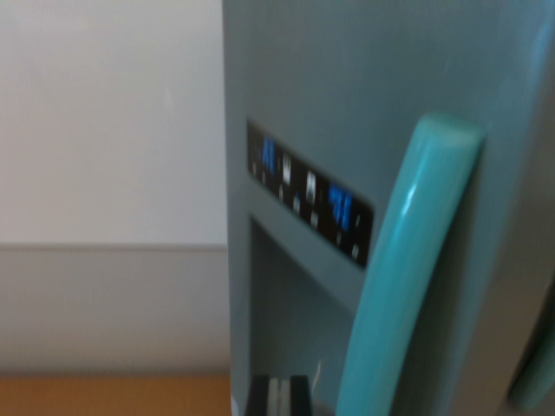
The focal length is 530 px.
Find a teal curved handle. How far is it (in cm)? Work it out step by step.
Position in the image: (444, 146)
Edges: (372, 259), (429, 278)
Size in the image = sqrt((429 - 372)^2 + (278 - 259)^2) = 60 px
Physical size ≈ 1.9 cm
Depth = focal length * physical size / size in the image = 530 * 1.9 / 60 = 16.8 cm
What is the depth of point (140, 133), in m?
0.522
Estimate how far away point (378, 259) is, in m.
0.176
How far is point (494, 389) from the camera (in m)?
0.212
